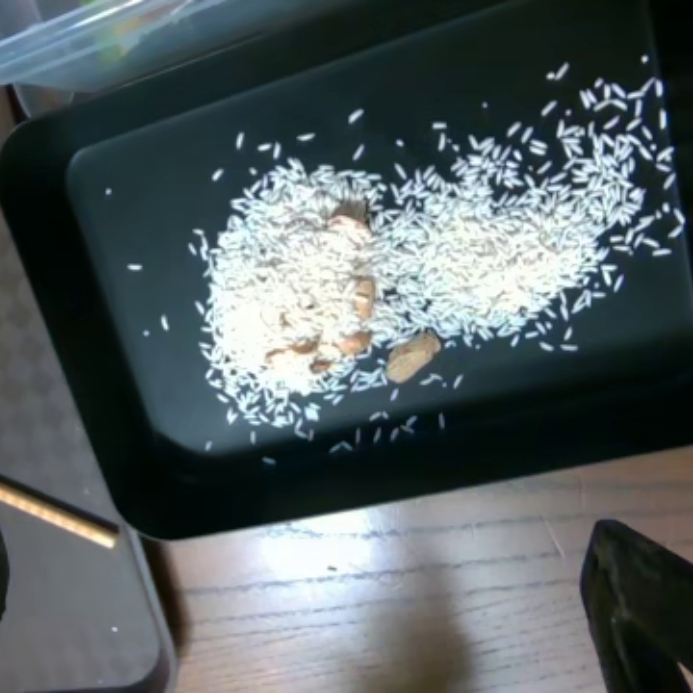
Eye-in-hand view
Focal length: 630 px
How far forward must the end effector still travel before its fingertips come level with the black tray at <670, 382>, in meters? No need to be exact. The black tray at <670, 382> is 0.16 m ahead.
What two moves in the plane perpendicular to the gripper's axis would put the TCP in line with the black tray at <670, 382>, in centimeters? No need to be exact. The in-plane displacement from the gripper axis to the black tray at <670, 382> amounts to 16 cm right and 5 cm down.
